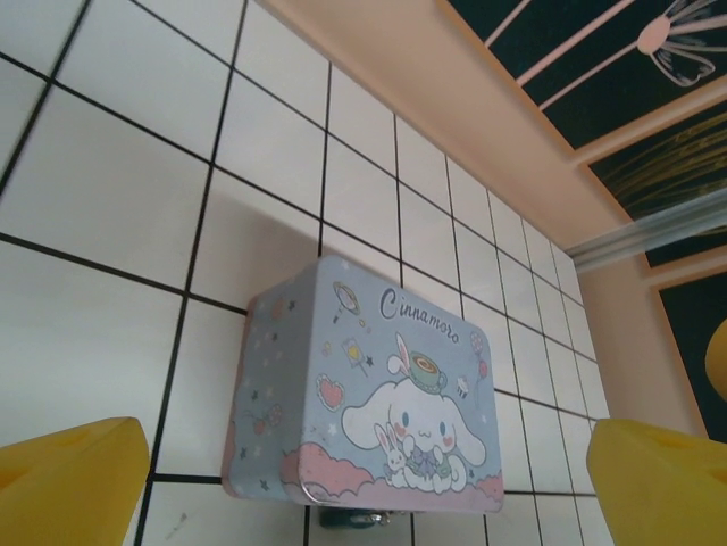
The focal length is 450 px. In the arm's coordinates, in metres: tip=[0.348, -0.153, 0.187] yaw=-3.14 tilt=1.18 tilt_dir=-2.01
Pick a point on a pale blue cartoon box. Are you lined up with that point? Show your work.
Pale blue cartoon box: pixel (365, 400)
Going straight down, the gripper lands at: (86, 489)
Offset right in the image: about 0.101 m
Offset up in the image: about 0.045 m
Image right, in the arm's axes = (cos(yaw), sin(yaw)) = (cos(-3.14), sin(-3.14)) = (-1.000, -0.002)
Image up, in the arm's axes = (-sin(yaw), cos(yaw)) = (0.002, -1.000)
Move = offset right * image right + offset up * image up = 0.101 * (-1.000, -0.002) + 0.045 * (0.002, -1.000) = (-0.101, -0.045) m
New position = tip + move = (0.348, -0.153) + (-0.101, -0.045) = (0.247, -0.198) m
Distance to move = sqrt((-0.101)^2 + (-0.045)^2) = 0.111 m
Lined up (within 0.02 m)? 0.111 >= 0.02, so no
